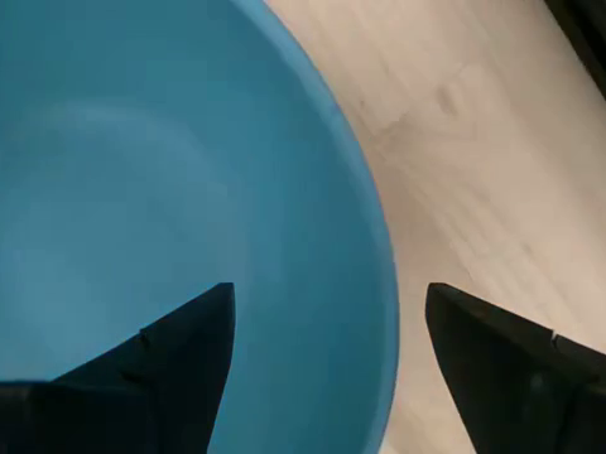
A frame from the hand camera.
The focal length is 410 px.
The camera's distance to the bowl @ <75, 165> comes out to 130 millimetres.
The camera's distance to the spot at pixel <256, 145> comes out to 126 millimetres.
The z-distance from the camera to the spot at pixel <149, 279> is 139 millimetres.
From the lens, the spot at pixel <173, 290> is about 140 millimetres away.
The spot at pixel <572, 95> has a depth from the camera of 124 millimetres.
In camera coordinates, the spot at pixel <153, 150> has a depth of 129 millimetres.
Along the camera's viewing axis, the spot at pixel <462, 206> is 133 millimetres out.
